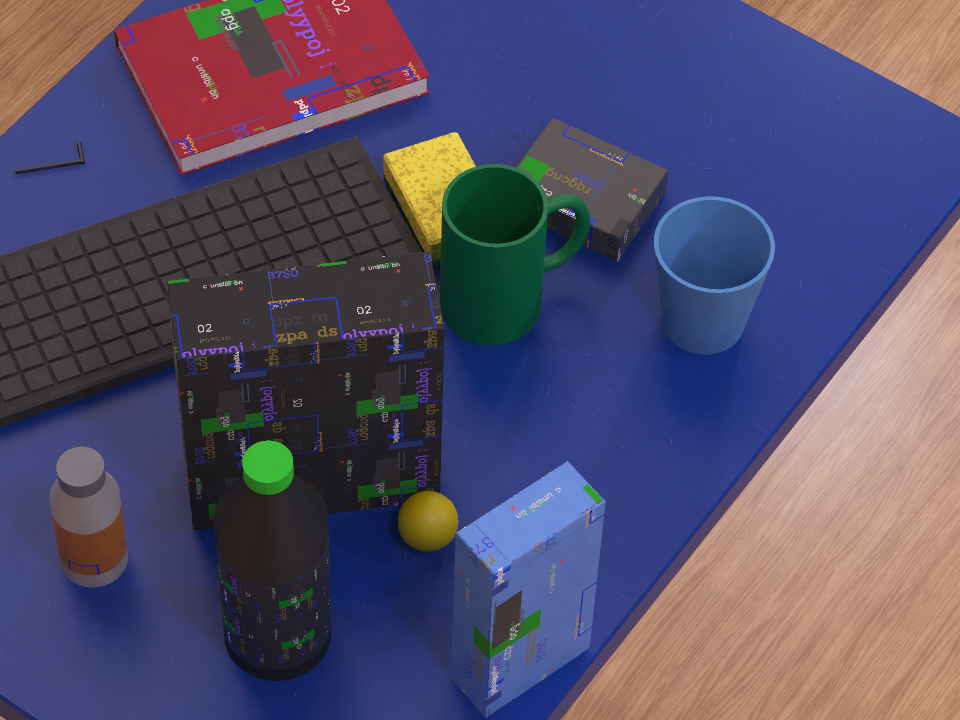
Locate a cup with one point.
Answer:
(710,261)

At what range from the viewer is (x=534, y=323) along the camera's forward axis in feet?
6.905

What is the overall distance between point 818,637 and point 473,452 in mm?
756

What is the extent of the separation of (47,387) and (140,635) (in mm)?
199

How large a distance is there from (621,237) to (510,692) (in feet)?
1.199

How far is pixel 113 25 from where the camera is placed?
3108 mm

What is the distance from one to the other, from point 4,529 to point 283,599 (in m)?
0.243

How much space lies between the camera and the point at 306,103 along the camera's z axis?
2.193 meters

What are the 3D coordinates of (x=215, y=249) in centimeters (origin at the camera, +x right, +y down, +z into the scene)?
(-18.5, -7.7, 211.7)

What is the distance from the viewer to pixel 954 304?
292.8 centimetres

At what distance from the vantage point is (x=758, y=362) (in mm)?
2093

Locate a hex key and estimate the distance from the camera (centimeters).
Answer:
[56,164], 217.5 centimeters

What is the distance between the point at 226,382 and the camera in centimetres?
187.1

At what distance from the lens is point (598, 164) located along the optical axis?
2.156m

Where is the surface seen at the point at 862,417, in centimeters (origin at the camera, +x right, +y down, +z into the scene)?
(36.0, 5.4, 284.9)

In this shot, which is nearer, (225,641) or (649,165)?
(225,641)

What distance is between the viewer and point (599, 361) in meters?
2.090

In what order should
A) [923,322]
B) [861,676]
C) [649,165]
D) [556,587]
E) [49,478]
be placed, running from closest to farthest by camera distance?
[556,587] → [49,478] → [649,165] → [861,676] → [923,322]

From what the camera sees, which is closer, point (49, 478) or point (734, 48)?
point (49, 478)
